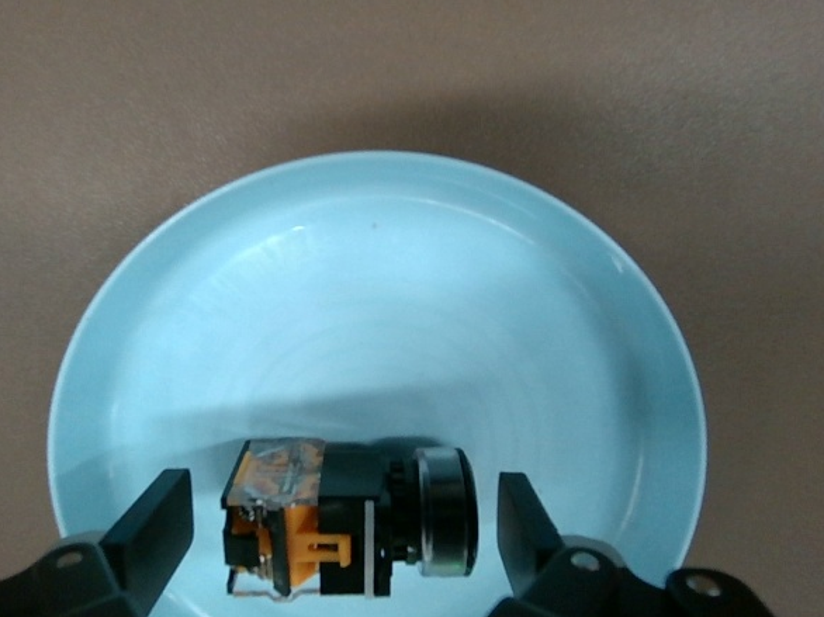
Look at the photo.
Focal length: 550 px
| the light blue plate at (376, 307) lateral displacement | right: 1 cm |
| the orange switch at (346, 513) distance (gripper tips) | 3 cm |
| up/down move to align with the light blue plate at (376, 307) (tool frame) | up: 6 cm |
